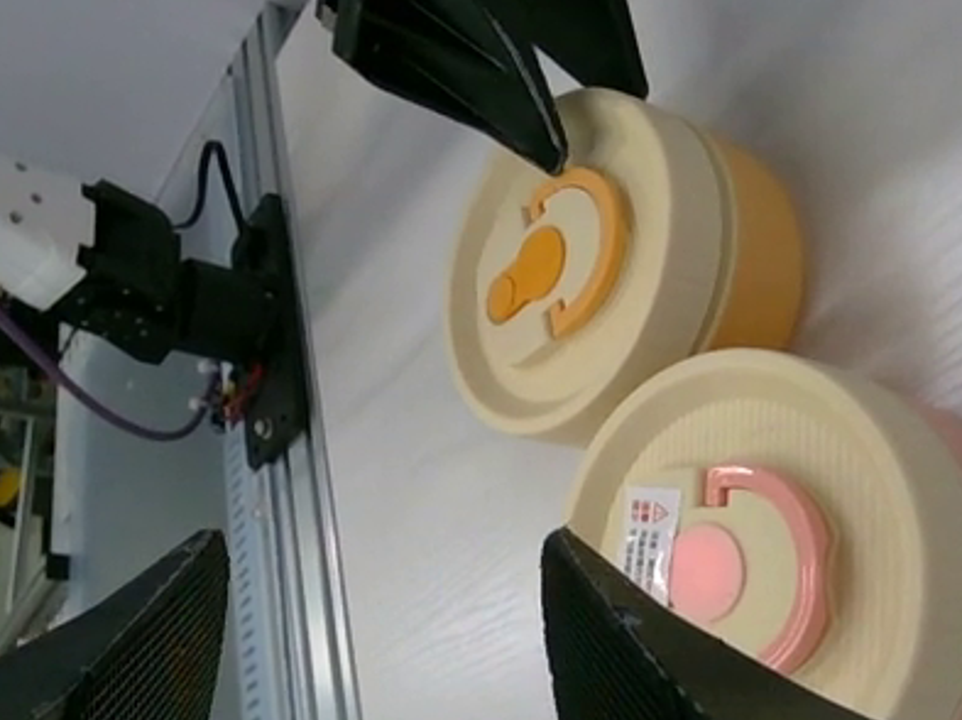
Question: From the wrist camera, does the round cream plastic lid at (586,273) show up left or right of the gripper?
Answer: right

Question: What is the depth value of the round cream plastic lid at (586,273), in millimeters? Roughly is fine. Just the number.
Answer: 293

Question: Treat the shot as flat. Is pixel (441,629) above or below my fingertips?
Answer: below

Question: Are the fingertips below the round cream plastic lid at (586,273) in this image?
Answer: yes

